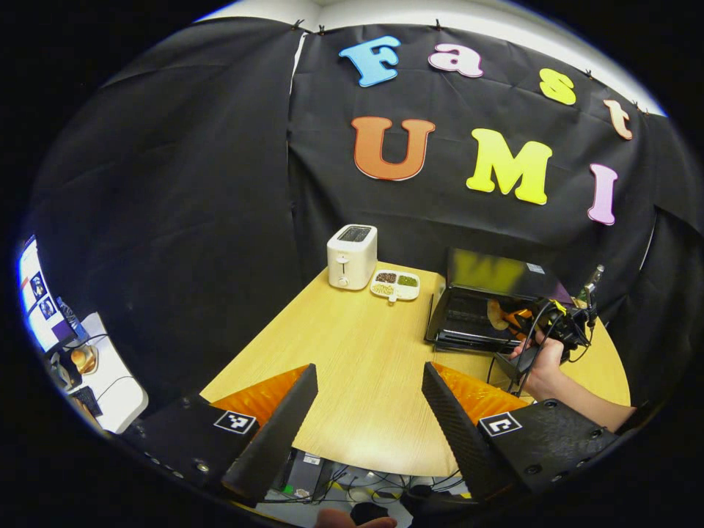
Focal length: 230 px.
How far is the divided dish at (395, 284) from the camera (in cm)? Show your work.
Physical size ≈ 14.5 cm
Edge pixels: (370, 283), (419, 290)
Apparent size = √((419 − 370)² + (290 − 283)²) = 49 px
Depth = focal length × physical size ÷ apparent size = 230 × 14.5 ÷ 49 = 68.1 cm
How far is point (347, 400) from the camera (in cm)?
35.8
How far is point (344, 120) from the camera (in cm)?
70.1
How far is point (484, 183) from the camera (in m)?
0.749
